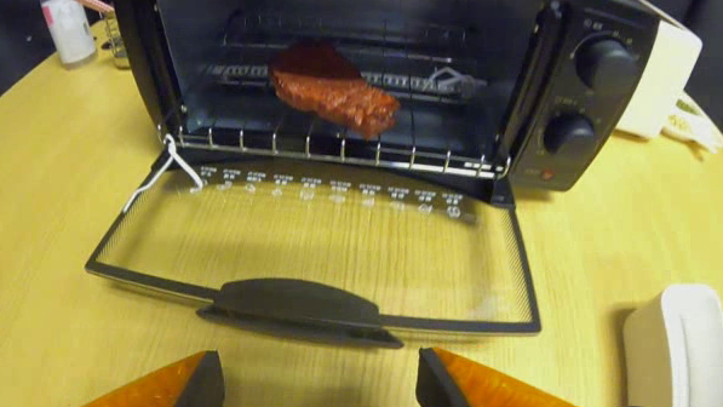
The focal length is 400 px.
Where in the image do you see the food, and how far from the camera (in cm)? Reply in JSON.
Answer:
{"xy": [333, 90], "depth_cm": 24.0}

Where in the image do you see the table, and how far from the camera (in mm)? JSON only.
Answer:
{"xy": [12, 257], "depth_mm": 228}

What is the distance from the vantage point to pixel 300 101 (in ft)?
0.790

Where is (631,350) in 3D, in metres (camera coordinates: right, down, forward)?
(0.179, 0.108, 0.196)

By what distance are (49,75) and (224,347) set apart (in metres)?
0.574

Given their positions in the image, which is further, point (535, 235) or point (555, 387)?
point (535, 235)

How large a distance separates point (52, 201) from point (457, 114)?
0.362 metres

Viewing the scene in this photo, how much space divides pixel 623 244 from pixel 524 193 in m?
0.100

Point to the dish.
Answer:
[678, 359]

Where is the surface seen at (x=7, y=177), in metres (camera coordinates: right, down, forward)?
(-0.366, -0.031, 0.291)

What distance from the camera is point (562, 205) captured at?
0.300 meters

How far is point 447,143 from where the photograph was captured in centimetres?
28.6

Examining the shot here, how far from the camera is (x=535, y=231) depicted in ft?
0.911

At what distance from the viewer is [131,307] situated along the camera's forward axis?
21.4cm

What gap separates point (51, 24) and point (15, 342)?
0.473 m

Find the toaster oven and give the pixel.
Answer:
(376,50)

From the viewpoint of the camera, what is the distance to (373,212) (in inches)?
11.14

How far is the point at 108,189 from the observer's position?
0.938 feet

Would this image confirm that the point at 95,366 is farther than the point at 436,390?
Yes

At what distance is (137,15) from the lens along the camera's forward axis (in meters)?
0.189

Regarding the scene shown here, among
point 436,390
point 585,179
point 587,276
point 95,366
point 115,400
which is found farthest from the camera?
point 585,179
